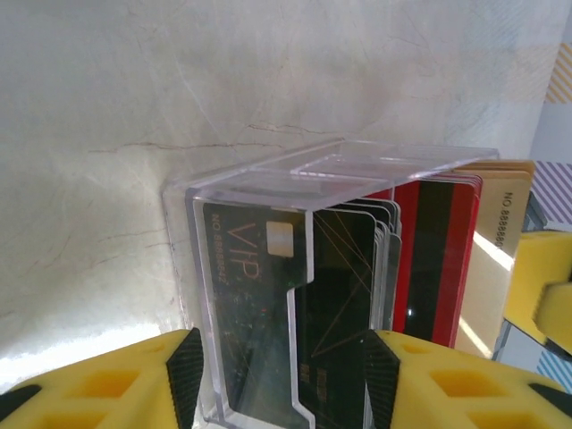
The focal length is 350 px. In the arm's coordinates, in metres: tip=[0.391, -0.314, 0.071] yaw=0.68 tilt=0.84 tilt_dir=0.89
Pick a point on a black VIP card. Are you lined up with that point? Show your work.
Black VIP card: pixel (334, 304)
Where the gripper would land, going straight down: (181, 288)
Gap right in the picture ≈ 0.023 m
Gap up in the picture ≈ 0.002 m
Picture right, in the arm's axes = (cos(yaw), sin(yaw)) = (cos(0.68), sin(0.68)) = (0.778, 0.629)
Picture up, in the arm's axes = (-sin(yaw), cos(yaw)) = (-0.629, 0.778)
Move = gap right · picture right + gap up · picture up = 0.023 · (0.778, 0.629) + 0.002 · (-0.629, 0.778) = (0.017, 0.016) m
Goal = tip + move = (0.391, -0.314) + (0.017, 0.016) = (0.408, -0.298) m
Length of the move = √(0.017² + 0.016²) = 0.023 m
Lined up (within 0.02 m)? 0.023 ≥ 0.02, so no
